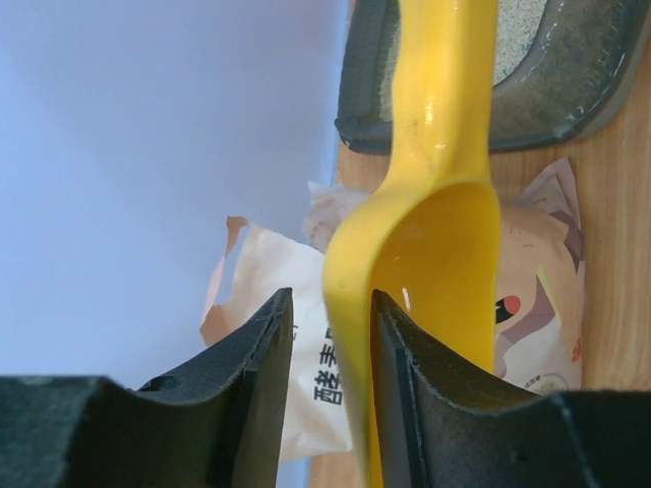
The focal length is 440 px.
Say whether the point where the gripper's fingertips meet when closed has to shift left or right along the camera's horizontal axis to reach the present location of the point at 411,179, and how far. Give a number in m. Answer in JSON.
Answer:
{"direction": "right", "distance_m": 0.022}

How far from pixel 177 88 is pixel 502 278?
1.606 ft

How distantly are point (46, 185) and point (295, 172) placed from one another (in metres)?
0.33

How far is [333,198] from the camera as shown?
1.015 ft

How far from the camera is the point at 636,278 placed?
1.115 feet

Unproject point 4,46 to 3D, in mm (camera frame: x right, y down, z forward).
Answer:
(-353, -218, 489)

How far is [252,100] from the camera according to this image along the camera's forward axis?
2.143 feet

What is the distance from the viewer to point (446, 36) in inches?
4.45

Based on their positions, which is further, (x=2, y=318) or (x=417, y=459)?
(x=2, y=318)

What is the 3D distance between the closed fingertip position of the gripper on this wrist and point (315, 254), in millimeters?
165

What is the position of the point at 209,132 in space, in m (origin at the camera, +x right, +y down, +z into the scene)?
(-0.162, -0.155, 0.618)

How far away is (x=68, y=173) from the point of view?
20.61 inches

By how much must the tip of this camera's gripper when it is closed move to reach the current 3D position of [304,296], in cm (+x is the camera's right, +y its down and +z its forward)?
(-1.7, 1.9, 17.3)

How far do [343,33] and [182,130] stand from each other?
334 millimetres

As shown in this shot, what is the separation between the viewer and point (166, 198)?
0.59 m

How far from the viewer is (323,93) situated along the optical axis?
72.3cm

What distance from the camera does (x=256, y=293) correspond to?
326 mm

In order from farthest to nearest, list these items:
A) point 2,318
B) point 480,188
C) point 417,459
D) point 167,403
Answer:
point 2,318 > point 480,188 > point 417,459 > point 167,403

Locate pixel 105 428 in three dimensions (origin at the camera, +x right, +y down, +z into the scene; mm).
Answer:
(-17, 14, 33)

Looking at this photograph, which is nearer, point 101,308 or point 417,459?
point 417,459

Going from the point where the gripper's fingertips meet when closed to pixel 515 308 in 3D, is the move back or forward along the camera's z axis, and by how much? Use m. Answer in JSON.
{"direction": "forward", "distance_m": 0.160}

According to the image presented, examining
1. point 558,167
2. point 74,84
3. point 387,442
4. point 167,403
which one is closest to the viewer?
point 167,403

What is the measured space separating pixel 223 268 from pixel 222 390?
23.6 centimetres

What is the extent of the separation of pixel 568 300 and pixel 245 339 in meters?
0.30

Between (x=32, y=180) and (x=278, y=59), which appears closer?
(x=32, y=180)

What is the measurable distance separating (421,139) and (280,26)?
643mm

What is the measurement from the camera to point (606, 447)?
0.03 m
